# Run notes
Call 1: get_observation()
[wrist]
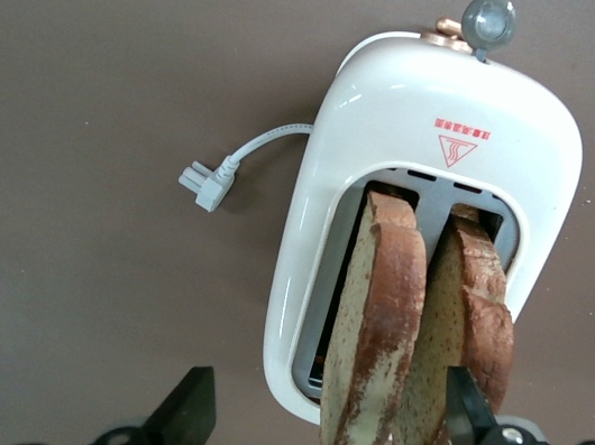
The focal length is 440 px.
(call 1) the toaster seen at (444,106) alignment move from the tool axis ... 0.045m right; 0.104m up.
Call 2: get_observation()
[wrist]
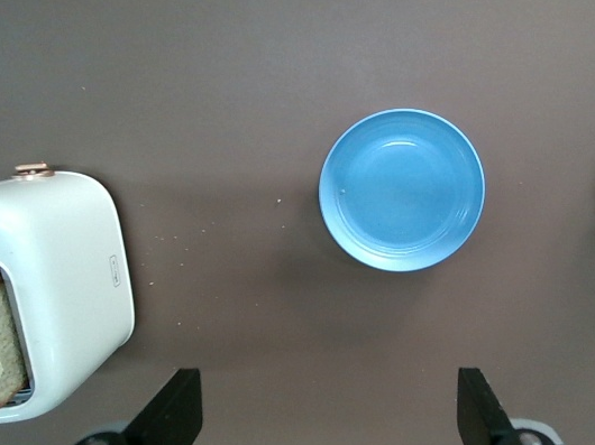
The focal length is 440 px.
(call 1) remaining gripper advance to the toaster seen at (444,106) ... 0.024m.
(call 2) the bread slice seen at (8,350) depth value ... 0.387m.
